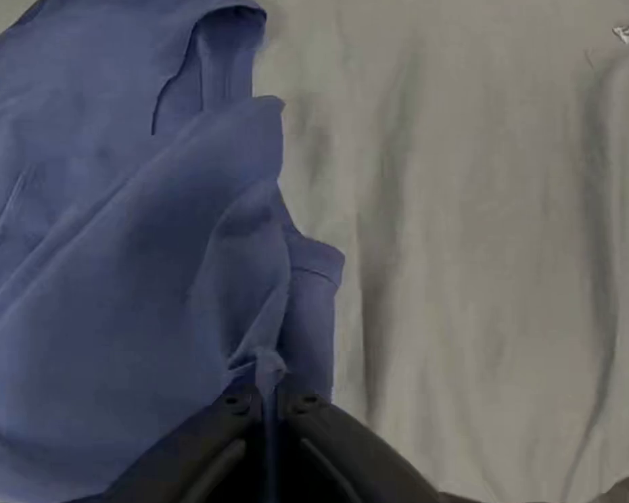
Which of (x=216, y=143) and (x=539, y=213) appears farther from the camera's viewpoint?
(x=216, y=143)

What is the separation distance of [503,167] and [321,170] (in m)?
0.083

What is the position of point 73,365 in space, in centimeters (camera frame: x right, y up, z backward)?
(-10.6, -5.4, -14.5)

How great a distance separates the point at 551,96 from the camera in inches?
6.92

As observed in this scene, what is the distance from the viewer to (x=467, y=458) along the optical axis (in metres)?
0.116

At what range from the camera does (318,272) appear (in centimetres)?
14.7

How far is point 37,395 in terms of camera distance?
0.454ft

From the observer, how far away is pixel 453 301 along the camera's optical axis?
0.138 meters

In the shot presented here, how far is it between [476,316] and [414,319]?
0.94 inches

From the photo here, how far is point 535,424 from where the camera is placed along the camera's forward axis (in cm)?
11.8

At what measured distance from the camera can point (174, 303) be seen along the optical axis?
0.153m

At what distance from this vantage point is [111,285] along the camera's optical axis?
154 millimetres

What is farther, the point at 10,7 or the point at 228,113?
the point at 10,7

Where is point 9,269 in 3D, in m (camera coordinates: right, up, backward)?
(-0.165, -0.013, -0.166)

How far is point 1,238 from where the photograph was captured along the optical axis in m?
0.174

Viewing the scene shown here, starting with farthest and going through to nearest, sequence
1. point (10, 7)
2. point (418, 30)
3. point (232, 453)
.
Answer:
point (10, 7), point (418, 30), point (232, 453)

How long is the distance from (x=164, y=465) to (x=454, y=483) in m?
0.098

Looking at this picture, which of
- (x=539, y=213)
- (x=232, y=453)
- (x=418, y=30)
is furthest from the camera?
(x=418, y=30)

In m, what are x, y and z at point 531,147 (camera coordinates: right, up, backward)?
(0.106, 0.047, -0.163)

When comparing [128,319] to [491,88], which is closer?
[128,319]

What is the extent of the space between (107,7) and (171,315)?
27.1 centimetres

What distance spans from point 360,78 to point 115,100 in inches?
5.87

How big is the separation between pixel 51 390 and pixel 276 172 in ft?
0.475
